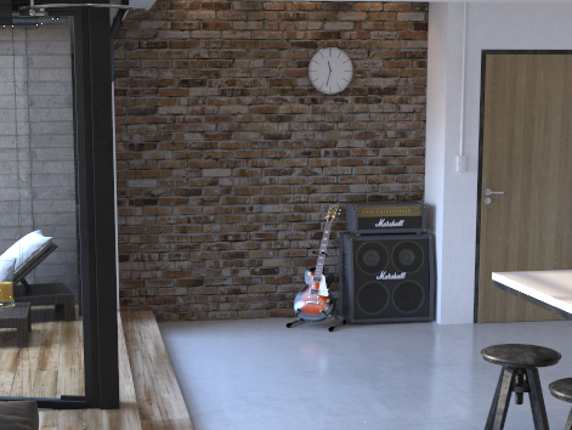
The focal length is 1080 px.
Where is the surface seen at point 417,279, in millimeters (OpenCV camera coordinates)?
(1034, 516, 8539)

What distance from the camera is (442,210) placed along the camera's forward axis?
843 cm

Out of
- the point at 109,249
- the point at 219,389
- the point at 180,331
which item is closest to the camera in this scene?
the point at 109,249

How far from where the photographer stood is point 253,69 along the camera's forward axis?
8491 millimetres

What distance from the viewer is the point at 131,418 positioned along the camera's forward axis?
5.27 meters

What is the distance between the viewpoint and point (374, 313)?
8.50 meters

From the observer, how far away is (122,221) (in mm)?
8418

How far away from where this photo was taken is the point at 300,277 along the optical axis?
28.7ft

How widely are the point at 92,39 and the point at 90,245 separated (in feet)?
3.31

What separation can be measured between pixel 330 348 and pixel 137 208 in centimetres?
194

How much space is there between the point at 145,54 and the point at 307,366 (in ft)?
9.21

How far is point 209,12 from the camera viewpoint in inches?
330

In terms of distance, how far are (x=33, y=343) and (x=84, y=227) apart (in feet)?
2.20

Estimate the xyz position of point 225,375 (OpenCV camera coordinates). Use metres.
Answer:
(-0.39, 1.04, 6.90)

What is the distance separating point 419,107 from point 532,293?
4.05 m

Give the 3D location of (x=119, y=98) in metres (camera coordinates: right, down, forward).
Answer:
(-1.28, -0.89, 8.32)

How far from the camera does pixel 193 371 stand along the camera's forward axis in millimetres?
7016

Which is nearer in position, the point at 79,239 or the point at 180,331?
the point at 79,239

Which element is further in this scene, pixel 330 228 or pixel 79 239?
pixel 330 228

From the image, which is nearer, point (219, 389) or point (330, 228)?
point (219, 389)

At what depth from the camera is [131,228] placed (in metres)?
8.44

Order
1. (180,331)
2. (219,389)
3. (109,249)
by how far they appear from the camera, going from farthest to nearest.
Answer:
(180,331)
(219,389)
(109,249)

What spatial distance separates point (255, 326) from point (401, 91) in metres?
2.21
